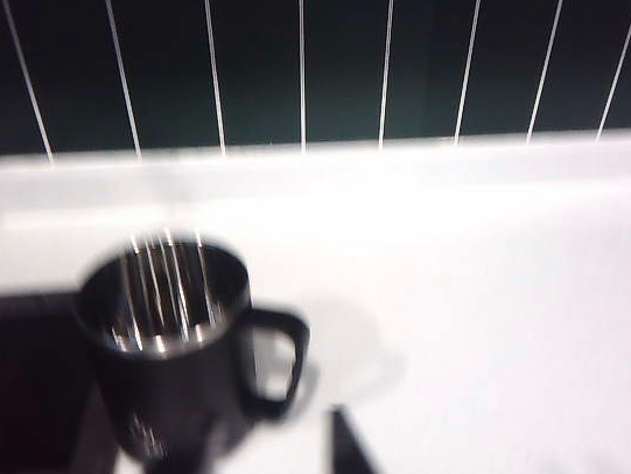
(1) Estimate how far from the lens the spot at pixel column 378, row 14 is.
Solution: Roughly 44.2 cm.
(2) Compute the norm of the vector from the spot at pixel column 278, row 7 to the spot at pixel column 140, row 37.
Solution: Roughly 11.5 cm.
(3) Could you check which is nearer to the camera, the spot at pixel column 434, row 454 or the spot at pixel column 56, row 88?
Solution: The spot at pixel column 434, row 454.
